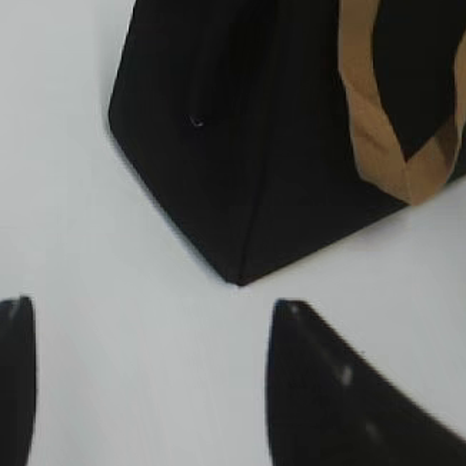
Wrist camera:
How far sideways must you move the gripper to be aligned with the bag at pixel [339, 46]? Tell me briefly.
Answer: Just about 8.3cm to the right.
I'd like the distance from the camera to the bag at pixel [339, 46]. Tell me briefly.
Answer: Roughly 30.8cm.
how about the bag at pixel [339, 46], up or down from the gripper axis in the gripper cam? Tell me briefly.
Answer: The answer is up.
